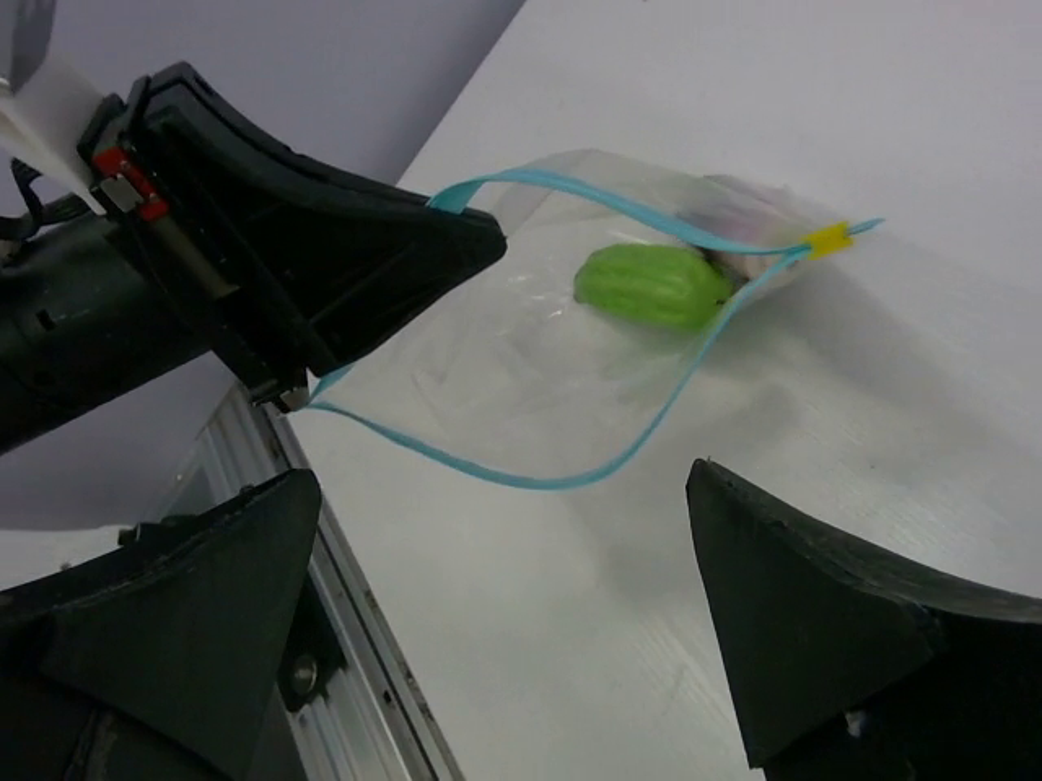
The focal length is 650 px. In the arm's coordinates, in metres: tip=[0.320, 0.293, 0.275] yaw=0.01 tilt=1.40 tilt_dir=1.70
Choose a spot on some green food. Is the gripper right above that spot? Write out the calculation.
Green food: pixel (645, 283)
Going straight down, the gripper lands at: (794, 612)
Offset right in the picture ≈ -0.027 m
Offset up in the picture ≈ 0.172 m
Picture right, in the arm's axes = (cos(yaw), sin(yaw)) = (cos(0.01), sin(0.01)) = (1.000, 0.010)
Picture up, in the arm's axes = (-sin(yaw), cos(yaw)) = (-0.010, 1.000)
Move = offset right × picture right + offset up × picture up = -0.027 × (1.000, 0.010) + 0.172 × (-0.010, 1.000) = (-0.029, 0.172) m
Target = tip + move = (0.320, 0.293) + (-0.029, 0.172) = (0.291, 0.465) m
Length of the move = √((-0.029)² + 0.172²) = 0.174 m
Lined up (within 0.02 m)? 0.174 ≥ 0.02, so no
